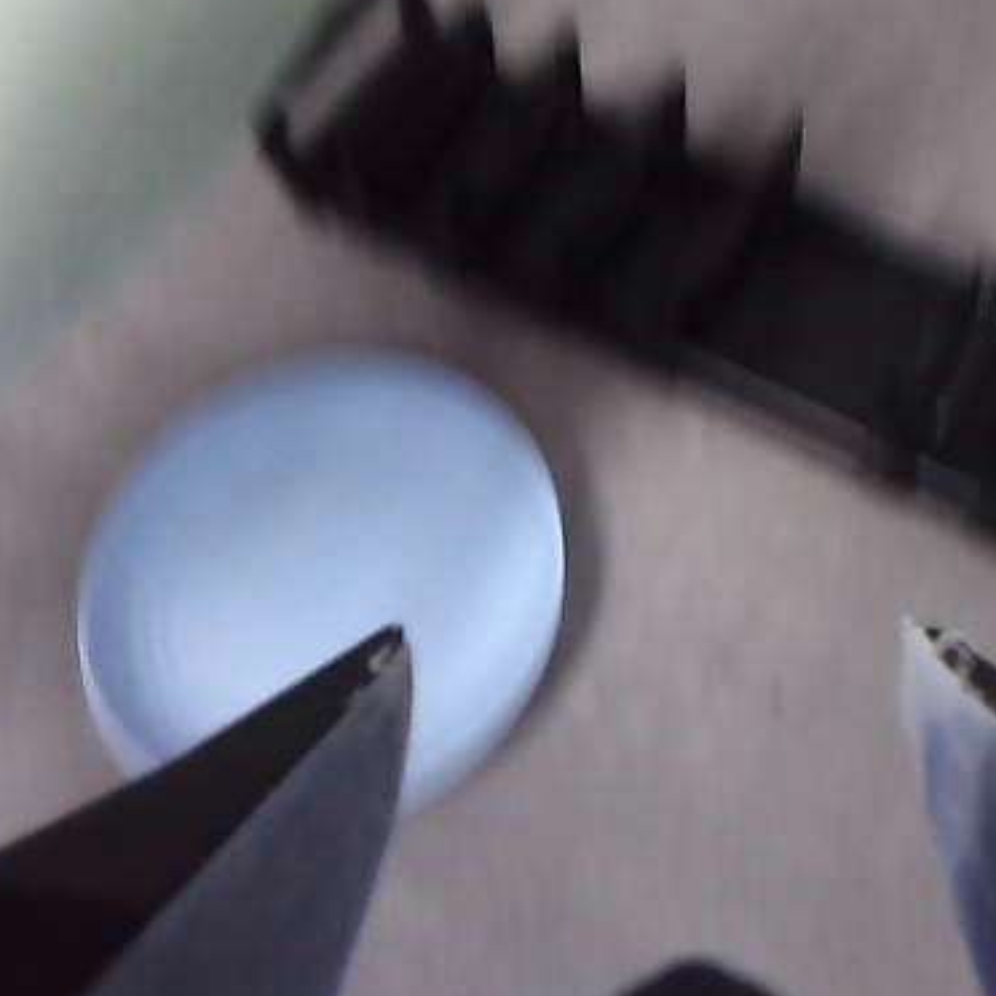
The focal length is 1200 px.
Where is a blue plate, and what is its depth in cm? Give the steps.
Location: (325, 566)
Edges: (88, 537), (559, 608)
Size in pixels = sqrt((559 - 88)**2 + (608 - 537)**2) = 476 px
Physical size ~ 20.5 cm
Distance from the camera = focal length * physical size / size in pixels = 1200 * 20.5 / 476 = 51.7 cm
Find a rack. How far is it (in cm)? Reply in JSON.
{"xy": [737, 306], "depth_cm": 54.6}
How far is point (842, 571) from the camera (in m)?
0.498
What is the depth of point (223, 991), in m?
0.063
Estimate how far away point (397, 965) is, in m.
0.092
